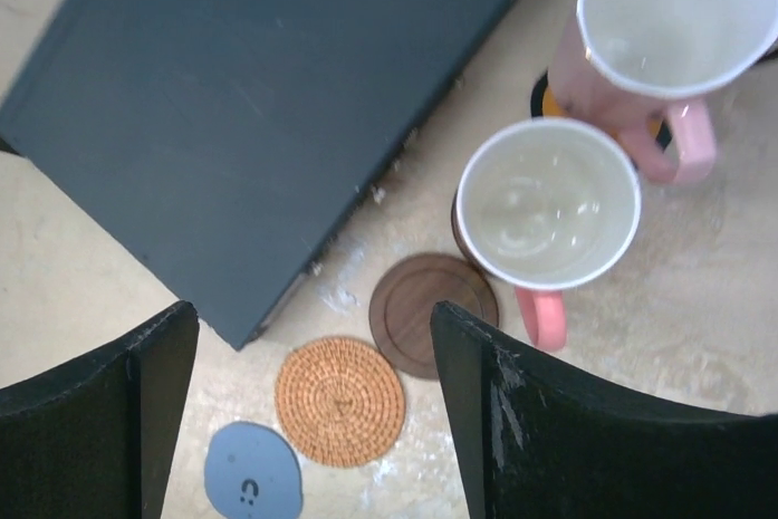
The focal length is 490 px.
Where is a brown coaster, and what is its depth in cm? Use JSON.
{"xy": [338, 387], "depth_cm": 36.2}
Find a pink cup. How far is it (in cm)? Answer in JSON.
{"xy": [660, 41], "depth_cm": 26.5}
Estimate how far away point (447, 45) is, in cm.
30.4
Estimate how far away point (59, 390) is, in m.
0.080
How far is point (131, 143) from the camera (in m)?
0.364
